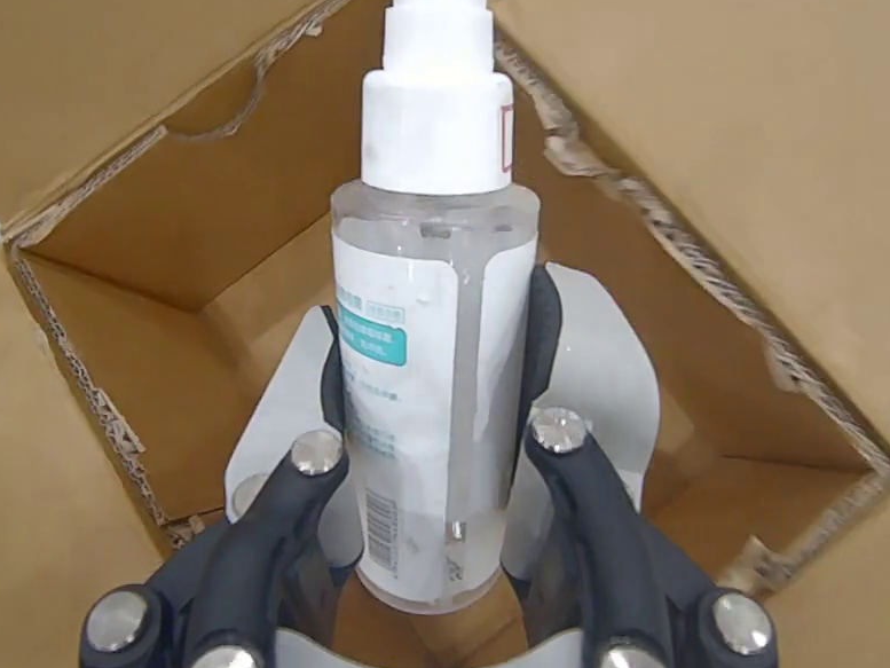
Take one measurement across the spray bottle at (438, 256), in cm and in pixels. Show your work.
True size ≈ 3.7 cm
Endpoints: (333, 256), (534, 256)
Size in the image = 534 − 333 = 201 px
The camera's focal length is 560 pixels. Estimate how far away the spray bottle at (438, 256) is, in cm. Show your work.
Depth = focal length × true size ÷ size in the image = 560 × 3.7 ÷ 201 = 10.3 cm
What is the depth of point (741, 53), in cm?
22.2
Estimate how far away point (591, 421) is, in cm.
8.9
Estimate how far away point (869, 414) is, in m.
0.197
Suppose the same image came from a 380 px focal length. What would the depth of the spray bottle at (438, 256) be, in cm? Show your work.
Depth = focal length × true size ÷ size in the image = 380 × 3.7 ÷ 201 = 7.0 cm
